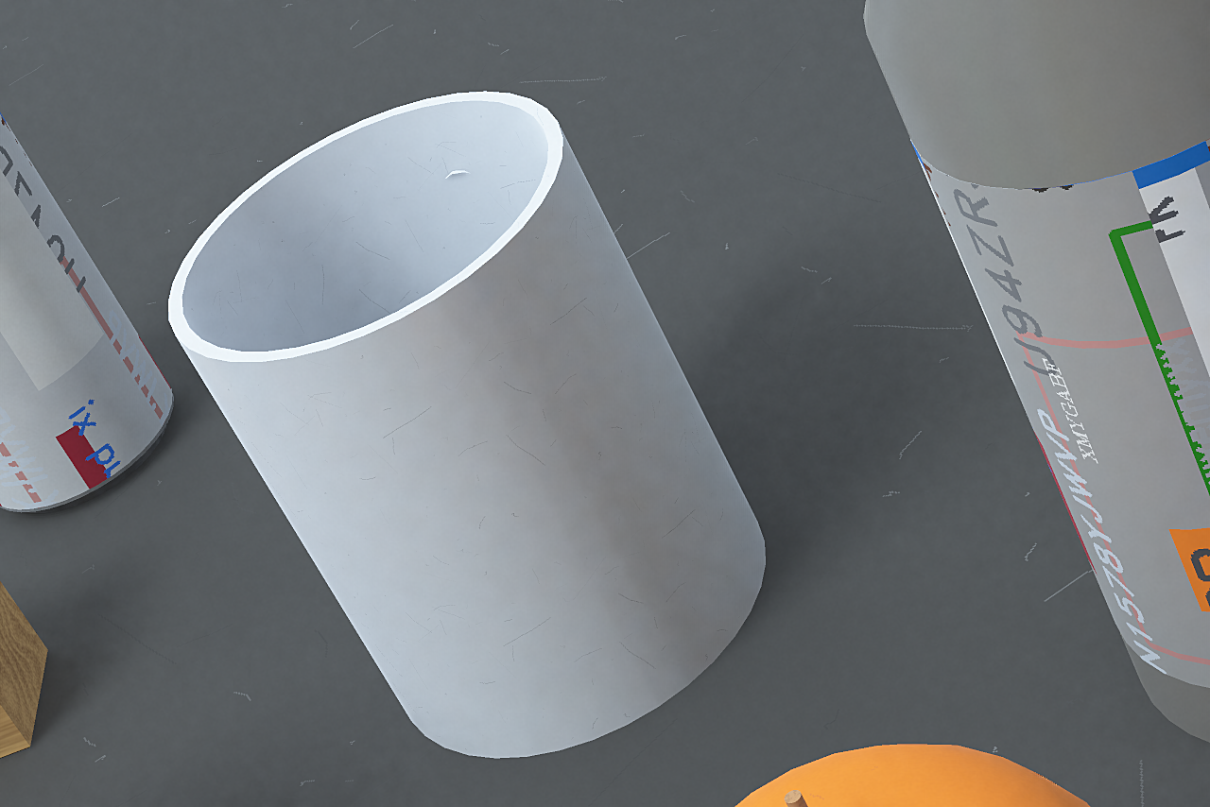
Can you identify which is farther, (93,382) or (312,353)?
(93,382)

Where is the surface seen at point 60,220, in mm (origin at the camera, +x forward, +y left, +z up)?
(717, 132, 44)

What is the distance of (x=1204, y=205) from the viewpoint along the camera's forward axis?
0.437 metres

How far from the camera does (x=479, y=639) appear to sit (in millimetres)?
566

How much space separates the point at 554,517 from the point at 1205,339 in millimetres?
147

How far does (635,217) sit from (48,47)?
1.055ft

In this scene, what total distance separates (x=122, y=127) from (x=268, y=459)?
1.219 ft

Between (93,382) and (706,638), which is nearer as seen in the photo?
(706,638)

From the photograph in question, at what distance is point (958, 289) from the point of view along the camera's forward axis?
0.651 metres

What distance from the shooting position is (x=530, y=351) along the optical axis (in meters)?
0.539

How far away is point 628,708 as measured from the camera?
0.578 m

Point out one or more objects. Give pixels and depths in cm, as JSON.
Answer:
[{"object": "mug", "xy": [474, 423], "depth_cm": 53.9}]

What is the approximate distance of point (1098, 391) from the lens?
0.463m

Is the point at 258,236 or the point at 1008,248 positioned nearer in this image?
the point at 1008,248

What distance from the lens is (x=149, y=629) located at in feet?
2.221

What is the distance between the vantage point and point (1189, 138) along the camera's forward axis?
0.431 metres

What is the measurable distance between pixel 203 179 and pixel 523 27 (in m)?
0.102

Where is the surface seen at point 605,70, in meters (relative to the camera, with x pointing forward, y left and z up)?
(0.804, 0.000, 0.090)
